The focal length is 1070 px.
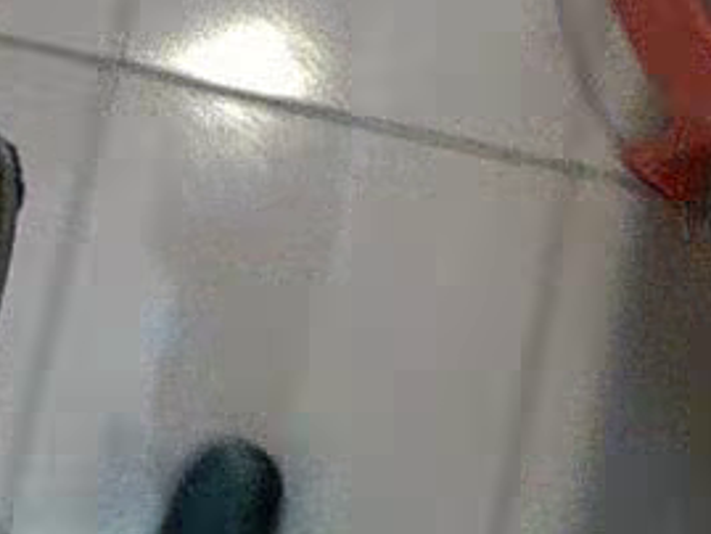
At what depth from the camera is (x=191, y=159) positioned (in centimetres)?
64.4

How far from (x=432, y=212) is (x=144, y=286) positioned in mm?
181

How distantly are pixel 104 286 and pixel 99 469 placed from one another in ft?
0.35

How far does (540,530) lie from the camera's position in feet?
2.22

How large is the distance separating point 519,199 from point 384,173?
85mm

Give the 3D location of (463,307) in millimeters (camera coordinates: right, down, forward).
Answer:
(65, 24, 669)

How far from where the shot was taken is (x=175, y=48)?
64.1 cm

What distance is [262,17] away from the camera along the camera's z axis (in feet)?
2.13

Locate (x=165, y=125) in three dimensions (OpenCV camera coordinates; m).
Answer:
(-0.116, -0.086, 0.641)

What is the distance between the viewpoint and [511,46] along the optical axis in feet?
2.20

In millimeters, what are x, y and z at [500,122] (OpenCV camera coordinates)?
(90, -90, 671)

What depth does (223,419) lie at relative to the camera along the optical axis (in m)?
0.65

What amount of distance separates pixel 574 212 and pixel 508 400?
122mm

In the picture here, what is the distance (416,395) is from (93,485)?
199mm

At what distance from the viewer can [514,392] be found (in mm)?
673

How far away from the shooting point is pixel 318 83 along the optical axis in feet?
2.15

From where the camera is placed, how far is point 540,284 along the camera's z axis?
675mm

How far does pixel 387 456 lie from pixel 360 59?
241 millimetres
